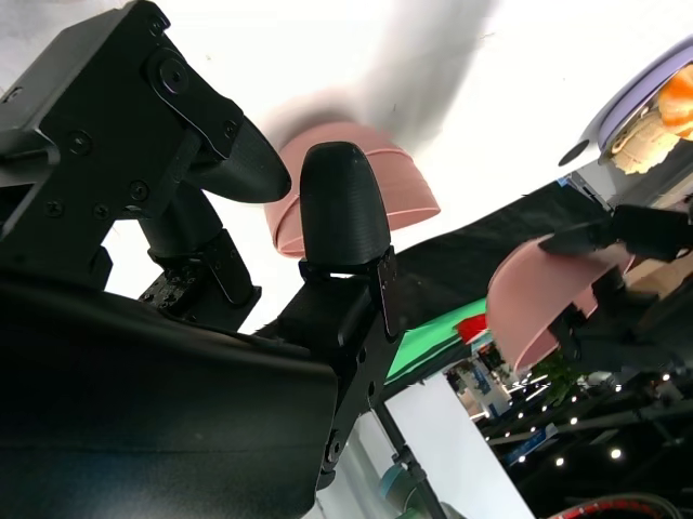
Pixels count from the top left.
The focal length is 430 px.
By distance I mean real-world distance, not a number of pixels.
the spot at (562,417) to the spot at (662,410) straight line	108 cm.
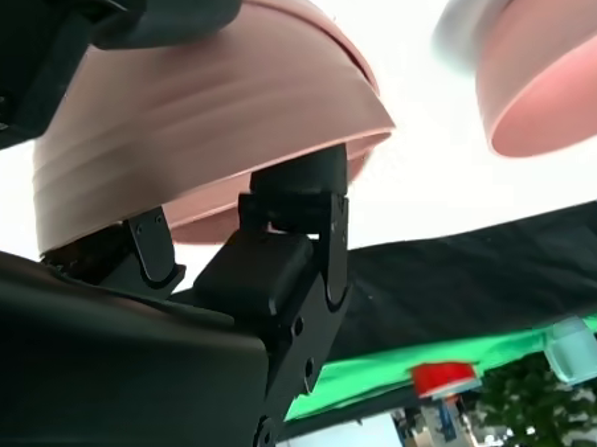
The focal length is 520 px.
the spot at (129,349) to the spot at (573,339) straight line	93 cm.
